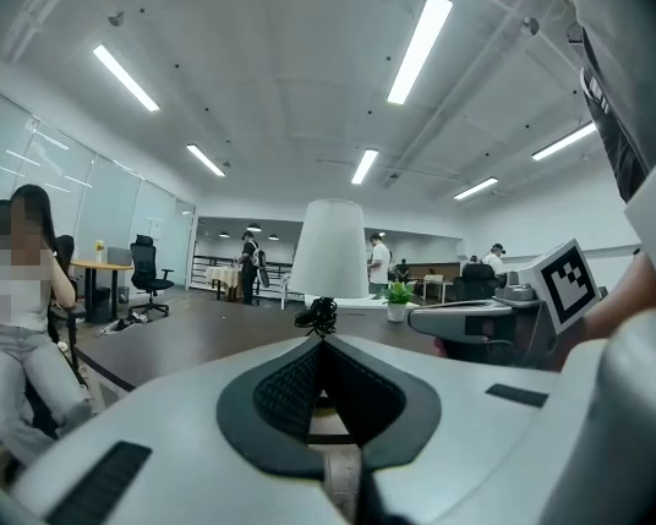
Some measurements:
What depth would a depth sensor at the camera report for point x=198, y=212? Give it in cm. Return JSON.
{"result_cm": 429}
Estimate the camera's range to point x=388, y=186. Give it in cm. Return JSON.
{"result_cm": 478}
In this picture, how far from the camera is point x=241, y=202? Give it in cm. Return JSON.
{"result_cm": 447}
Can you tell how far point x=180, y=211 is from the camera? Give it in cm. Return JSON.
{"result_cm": 347}
